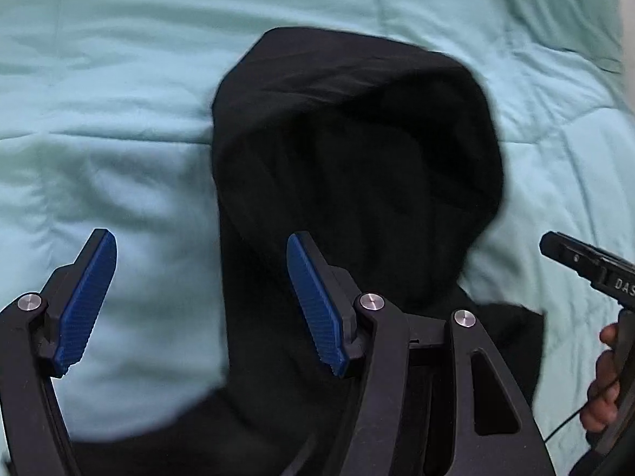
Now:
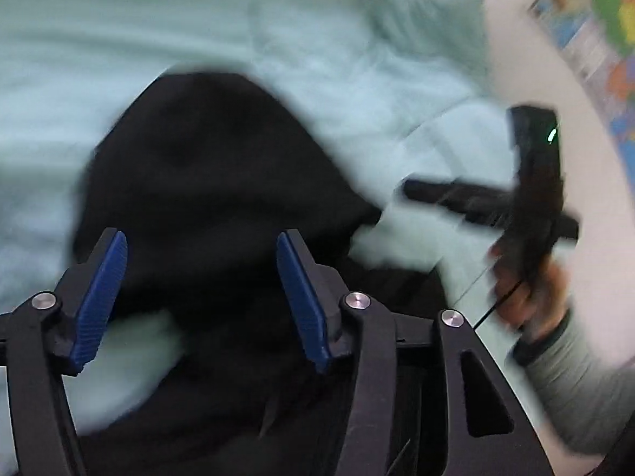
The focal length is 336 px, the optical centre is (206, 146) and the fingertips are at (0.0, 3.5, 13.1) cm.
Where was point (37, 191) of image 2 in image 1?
[103, 173]
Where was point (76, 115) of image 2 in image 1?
[158, 92]
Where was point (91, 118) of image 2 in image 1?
[175, 94]
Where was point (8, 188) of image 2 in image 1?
[73, 169]
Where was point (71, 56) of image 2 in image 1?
[161, 30]
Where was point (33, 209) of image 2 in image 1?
[98, 192]
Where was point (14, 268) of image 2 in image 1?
[60, 257]
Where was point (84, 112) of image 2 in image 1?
[168, 88]
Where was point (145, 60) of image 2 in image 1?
[247, 33]
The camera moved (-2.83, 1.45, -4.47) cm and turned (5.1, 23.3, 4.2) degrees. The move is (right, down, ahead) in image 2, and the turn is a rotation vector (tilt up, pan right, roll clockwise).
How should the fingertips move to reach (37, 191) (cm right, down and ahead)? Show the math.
In image 1: (103, 173)
Lens distortion: too large to triangulate
Depth by eye ~ 21.3 cm
Right of the camera ~ -11.9 cm
Down from the camera ~ 3.1 cm
Offset = (right, down, depth) - fingertips = (-11.9, 3.1, 21.3) - (0.0, 3.5, 13.1) = (-11.9, -0.4, 8.2) cm
Is that point where the fingertips would close? no
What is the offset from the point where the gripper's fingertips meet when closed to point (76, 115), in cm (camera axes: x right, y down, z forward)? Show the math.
In image 1: (158, 92)
Lens distortion: too large to triangulate
Depth by eye ~ 26.3 cm
Right of the camera ~ -10.8 cm
Down from the camera ~ -2.6 cm
Offset = (right, down, depth) - fingertips = (-10.8, -2.6, 26.3) - (0.0, 3.5, 13.1) = (-10.8, -6.1, 13.2) cm
Is that point where the fingertips would close? no
